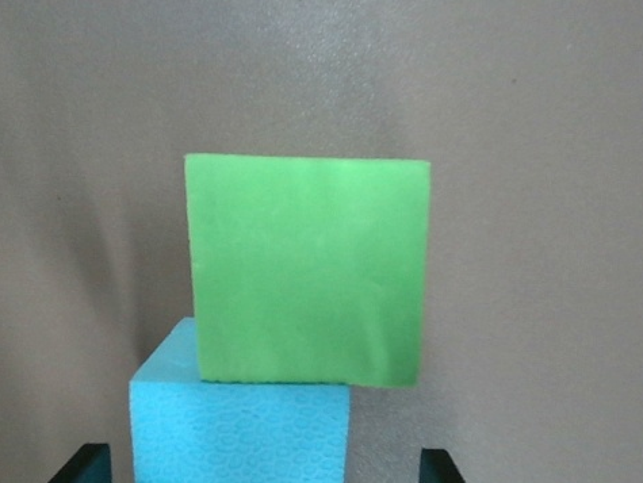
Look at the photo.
the green cube located at (307, 271) camera range = 13.4 cm
lens-to-point at (137, 260) distance = 19.1 cm
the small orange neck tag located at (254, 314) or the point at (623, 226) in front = not in the image
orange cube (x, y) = not in the image
